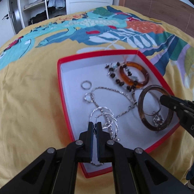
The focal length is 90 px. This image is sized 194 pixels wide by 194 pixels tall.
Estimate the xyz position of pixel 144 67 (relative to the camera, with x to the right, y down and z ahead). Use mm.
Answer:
(121, -77, 205)

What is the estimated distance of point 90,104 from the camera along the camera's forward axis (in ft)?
0.525

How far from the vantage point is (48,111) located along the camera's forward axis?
0.145 meters

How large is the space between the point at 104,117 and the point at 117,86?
71mm

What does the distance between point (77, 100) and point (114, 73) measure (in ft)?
0.314

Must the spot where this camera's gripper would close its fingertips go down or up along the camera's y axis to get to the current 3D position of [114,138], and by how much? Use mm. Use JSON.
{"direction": "down", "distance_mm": 24}

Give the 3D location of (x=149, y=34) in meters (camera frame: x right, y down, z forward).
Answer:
(0.277, -0.331, 0.335)

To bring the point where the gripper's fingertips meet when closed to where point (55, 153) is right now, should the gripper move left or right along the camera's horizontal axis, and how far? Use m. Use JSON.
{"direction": "left", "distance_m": 0.033}

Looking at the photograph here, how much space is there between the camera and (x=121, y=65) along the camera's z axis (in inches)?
7.86

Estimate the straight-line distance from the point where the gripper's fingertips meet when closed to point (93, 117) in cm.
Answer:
2.1

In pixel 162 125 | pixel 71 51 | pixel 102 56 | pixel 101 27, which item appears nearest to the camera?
pixel 162 125

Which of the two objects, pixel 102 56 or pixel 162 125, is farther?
pixel 102 56

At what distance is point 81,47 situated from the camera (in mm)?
247

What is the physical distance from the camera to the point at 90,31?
0.333 m

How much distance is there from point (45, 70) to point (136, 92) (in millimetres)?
218

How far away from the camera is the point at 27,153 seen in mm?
101

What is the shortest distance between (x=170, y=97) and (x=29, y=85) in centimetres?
29.1

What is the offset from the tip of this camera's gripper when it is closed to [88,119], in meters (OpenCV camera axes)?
(-0.011, -0.003, 0.017)

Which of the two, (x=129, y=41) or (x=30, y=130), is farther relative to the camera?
(x=129, y=41)

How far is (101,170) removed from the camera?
8.6 cm

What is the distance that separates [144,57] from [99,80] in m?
0.134

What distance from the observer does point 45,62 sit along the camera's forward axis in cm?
21.3

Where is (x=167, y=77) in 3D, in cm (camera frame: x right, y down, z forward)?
(20.6, -6.0, 20.5)

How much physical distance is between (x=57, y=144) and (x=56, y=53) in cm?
24.0

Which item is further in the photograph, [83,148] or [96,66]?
[96,66]

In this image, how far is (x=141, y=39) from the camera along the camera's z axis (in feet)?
1.043

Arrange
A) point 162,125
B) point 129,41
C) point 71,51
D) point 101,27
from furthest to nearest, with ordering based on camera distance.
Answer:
point 101,27
point 129,41
point 71,51
point 162,125
